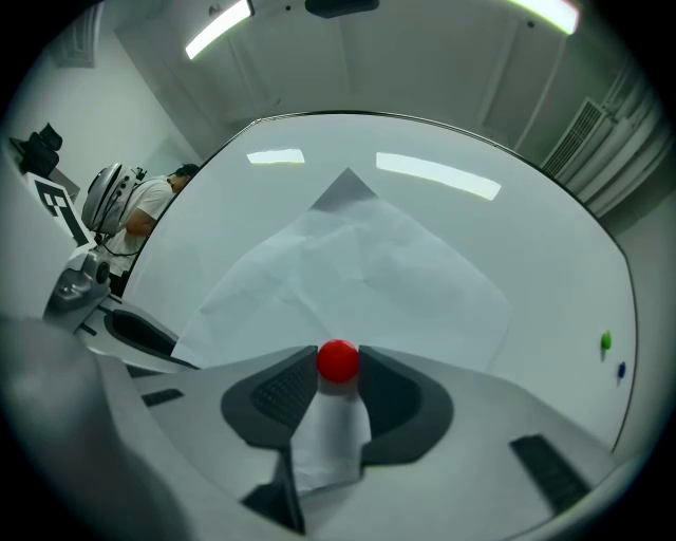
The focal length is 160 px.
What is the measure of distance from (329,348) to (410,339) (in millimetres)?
57

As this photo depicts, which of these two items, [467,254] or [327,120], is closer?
[467,254]

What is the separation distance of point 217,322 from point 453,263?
0.702 feet

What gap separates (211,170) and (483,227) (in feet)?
1.555

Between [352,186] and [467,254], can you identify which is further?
[352,186]

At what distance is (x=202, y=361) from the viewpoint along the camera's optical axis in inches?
4.48

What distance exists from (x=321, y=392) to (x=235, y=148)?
474 mm

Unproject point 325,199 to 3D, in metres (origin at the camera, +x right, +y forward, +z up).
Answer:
(-0.013, 0.155, 0.071)

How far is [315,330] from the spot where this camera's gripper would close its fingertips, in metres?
0.013

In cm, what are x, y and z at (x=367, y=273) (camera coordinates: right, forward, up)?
(2.2, 12.2, -0.4)

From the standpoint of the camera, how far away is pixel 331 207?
0.152m

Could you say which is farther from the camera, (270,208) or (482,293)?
(270,208)

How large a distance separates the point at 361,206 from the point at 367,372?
0.138 metres

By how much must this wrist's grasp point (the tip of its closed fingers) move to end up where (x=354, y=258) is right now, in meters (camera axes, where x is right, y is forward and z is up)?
(0.020, 0.022, 0.061)

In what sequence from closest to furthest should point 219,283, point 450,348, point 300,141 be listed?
1. point 450,348
2. point 219,283
3. point 300,141

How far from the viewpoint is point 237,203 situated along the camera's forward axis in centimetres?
18.8

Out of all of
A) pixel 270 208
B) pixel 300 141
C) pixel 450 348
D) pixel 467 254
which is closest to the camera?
pixel 450 348

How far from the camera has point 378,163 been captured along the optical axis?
17.4 cm

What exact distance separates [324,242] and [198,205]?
25.9 cm

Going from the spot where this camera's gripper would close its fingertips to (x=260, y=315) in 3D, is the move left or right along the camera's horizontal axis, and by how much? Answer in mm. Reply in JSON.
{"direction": "left", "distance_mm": 57}

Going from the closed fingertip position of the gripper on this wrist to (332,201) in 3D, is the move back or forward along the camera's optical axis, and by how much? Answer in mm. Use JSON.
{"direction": "forward", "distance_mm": 47}

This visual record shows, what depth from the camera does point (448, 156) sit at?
6.55 inches

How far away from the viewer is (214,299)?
0.135 meters

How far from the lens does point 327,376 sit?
100 millimetres

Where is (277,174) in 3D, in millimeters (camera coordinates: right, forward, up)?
(-85, 196, 131)

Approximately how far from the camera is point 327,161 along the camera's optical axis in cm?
19.0

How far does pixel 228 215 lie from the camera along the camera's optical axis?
0.182 meters
